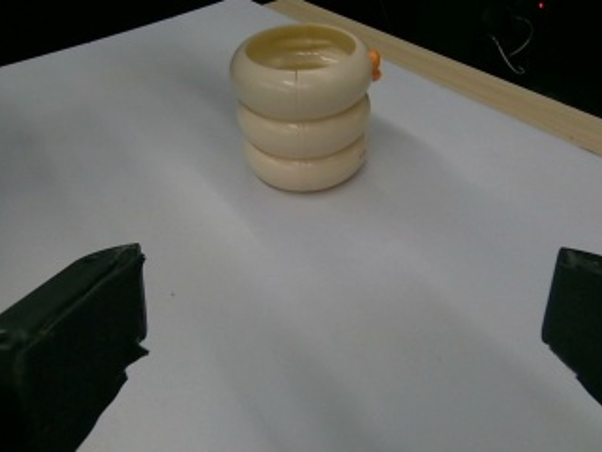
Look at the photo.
Along the camera's viewing axis, the spot at pixel (x=557, y=213) is twelve inches out.
Of the spot at pixel (x=555, y=339) and the spot at pixel (x=149, y=204), nearest the camera position is the spot at pixel (x=555, y=339).
The depth of the spot at pixel (x=499, y=159) is thirteen inches.
The depth at the spot at pixel (x=354, y=274) is eleven inches.
The distance from the spot at pixel (x=444, y=360) to the spot at pixel (x=149, y=204) is ten inches.
The depth of the spot at pixel (x=444, y=360) is nine inches.
Measured in 3D, the distance from the spot at pixel (x=499, y=159) to the spot at pixel (x=555, y=339) is twelve inches.
The camera is separated from the spot at pixel (x=194, y=390) by nine inches.
